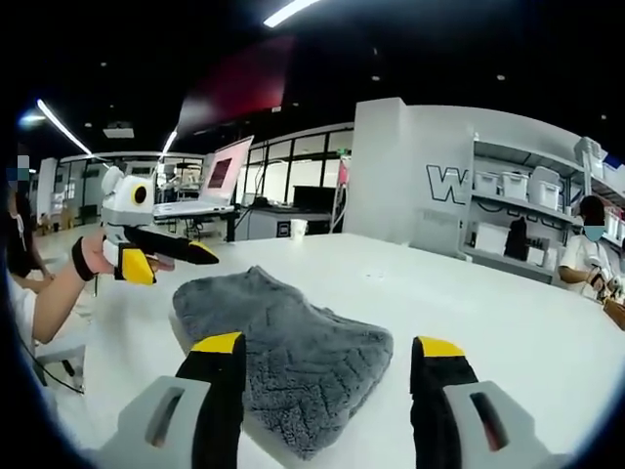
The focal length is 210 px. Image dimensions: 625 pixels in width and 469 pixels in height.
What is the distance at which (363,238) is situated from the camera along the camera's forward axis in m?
1.12

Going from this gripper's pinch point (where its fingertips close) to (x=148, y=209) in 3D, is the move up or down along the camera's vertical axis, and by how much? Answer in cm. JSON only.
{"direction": "up", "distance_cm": 10.3}

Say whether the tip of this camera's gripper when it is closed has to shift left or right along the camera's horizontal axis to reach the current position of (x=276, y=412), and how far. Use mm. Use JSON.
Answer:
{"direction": "left", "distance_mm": 42}

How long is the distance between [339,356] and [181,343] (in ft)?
0.63

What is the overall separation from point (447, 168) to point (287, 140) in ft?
12.35

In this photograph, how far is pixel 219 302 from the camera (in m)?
0.21

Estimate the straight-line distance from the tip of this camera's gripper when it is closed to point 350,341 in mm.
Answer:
68

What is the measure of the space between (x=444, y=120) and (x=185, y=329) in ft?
10.40

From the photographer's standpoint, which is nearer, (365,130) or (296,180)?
(365,130)

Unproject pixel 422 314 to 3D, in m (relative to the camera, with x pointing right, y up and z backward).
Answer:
(0.181, -0.131, -0.336)

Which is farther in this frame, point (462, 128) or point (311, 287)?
point (462, 128)

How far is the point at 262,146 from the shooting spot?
498.1 centimetres

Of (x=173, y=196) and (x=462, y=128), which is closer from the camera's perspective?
(x=462, y=128)

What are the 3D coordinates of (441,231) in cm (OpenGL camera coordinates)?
(147.8, 15.7, -229.5)

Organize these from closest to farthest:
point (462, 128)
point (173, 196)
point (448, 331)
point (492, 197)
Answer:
point (448, 331) < point (492, 197) < point (462, 128) < point (173, 196)

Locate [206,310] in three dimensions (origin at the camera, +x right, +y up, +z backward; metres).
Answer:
(-0.128, -0.072, -0.189)

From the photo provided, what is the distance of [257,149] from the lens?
5.09 m

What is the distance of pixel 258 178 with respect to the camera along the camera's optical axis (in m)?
5.04

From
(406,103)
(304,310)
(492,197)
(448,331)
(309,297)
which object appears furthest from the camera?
(406,103)

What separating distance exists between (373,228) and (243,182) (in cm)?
393.1

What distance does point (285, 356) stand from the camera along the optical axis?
0.14 meters

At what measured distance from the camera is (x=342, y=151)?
11.678 feet

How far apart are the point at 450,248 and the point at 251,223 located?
255.6cm

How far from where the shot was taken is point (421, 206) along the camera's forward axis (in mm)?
2512

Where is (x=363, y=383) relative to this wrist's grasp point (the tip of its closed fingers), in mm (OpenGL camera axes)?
(18, -50, 0)

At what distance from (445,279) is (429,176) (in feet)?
7.65

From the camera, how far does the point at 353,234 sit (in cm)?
119.4
